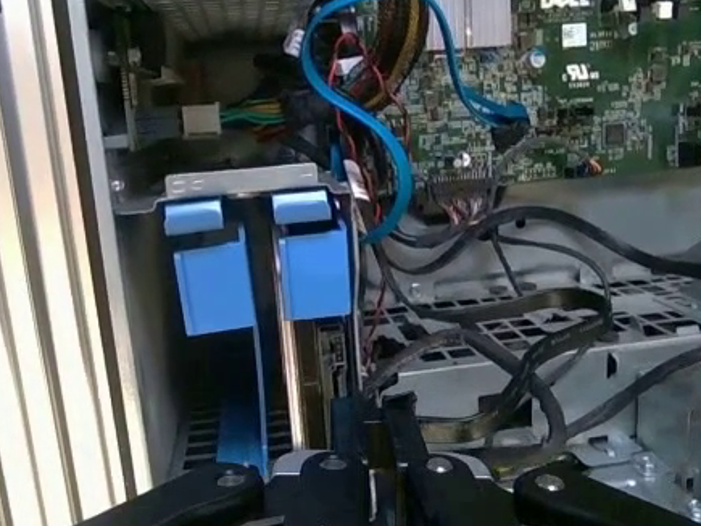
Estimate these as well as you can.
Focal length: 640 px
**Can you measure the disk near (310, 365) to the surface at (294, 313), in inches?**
0.8 inches.

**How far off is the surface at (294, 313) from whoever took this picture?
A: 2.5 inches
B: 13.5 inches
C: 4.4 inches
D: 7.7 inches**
D

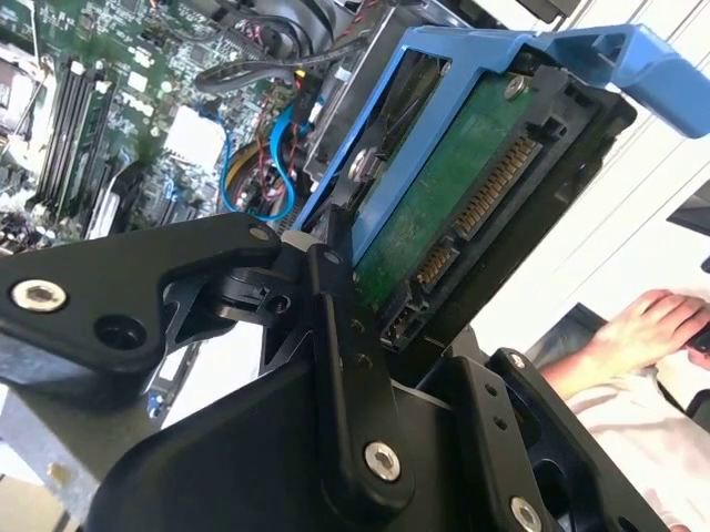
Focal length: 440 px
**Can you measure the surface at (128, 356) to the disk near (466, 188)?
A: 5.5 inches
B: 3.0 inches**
B

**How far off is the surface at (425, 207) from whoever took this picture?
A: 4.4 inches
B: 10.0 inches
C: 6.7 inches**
A

